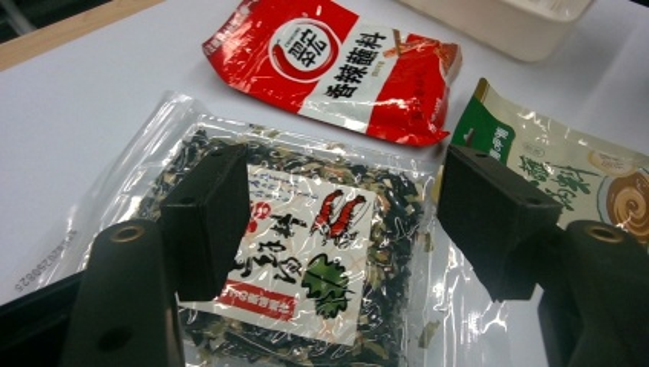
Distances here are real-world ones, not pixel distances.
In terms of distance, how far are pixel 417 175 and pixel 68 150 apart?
25.9 cm

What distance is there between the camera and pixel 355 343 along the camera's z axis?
171mm

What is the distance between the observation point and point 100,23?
337 millimetres

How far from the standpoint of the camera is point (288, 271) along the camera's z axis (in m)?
0.190

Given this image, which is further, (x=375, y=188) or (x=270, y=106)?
(x=270, y=106)

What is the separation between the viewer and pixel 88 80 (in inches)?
11.32

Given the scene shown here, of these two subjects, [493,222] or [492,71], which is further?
[492,71]

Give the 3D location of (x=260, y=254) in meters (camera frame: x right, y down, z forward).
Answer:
(-0.037, 0.041, 0.195)

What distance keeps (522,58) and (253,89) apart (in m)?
0.266

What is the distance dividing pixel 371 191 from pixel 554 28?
0.235m

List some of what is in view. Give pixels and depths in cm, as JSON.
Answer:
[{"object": "white sheet", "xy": [78, 138], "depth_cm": 25.2}, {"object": "packet", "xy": [306, 253], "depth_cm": 19.7}]

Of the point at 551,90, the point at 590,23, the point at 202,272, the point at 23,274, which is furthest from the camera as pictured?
the point at 590,23

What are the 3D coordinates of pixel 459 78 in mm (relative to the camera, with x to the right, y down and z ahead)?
(129, -101, 317)

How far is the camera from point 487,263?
0.280 feet

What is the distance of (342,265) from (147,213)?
12.5cm

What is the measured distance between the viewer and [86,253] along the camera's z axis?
0.194 m

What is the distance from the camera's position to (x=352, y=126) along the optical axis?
269mm

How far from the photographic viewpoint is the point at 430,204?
0.748 ft
